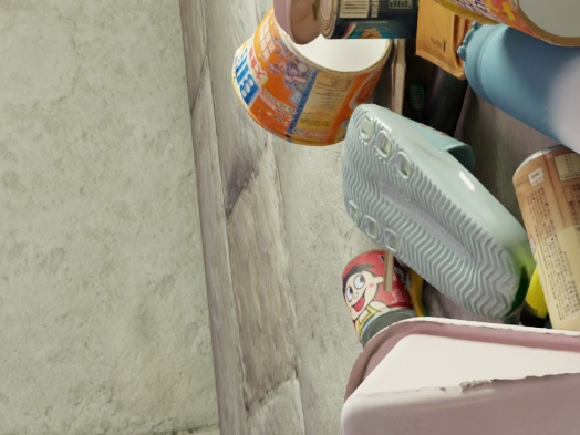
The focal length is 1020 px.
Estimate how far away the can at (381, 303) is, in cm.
98.6
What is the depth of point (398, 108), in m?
0.94
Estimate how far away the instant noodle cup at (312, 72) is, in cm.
102.9
